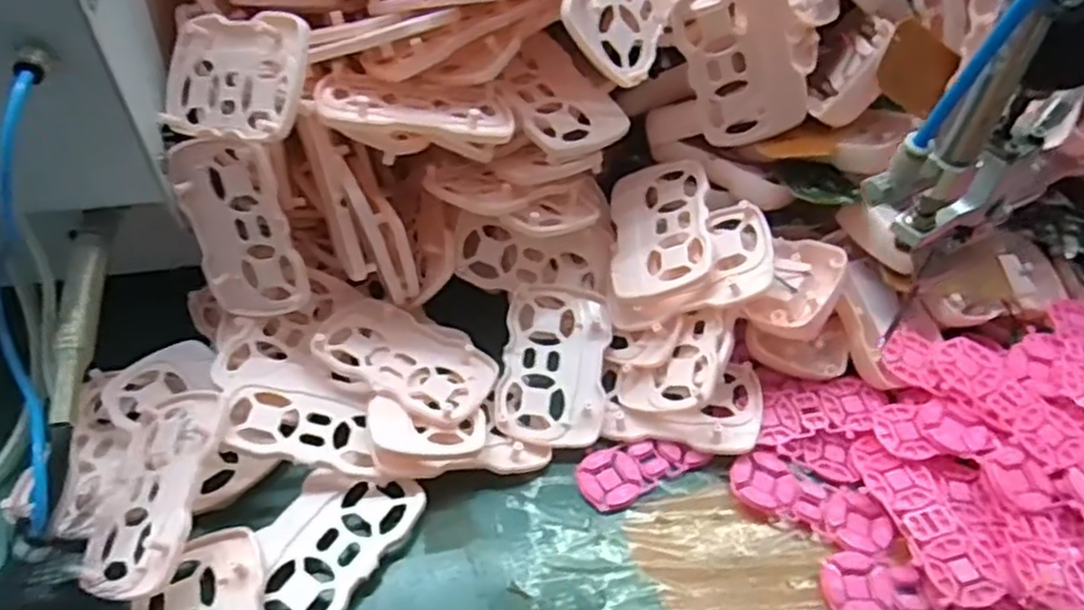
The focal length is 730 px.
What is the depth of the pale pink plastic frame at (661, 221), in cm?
39.3
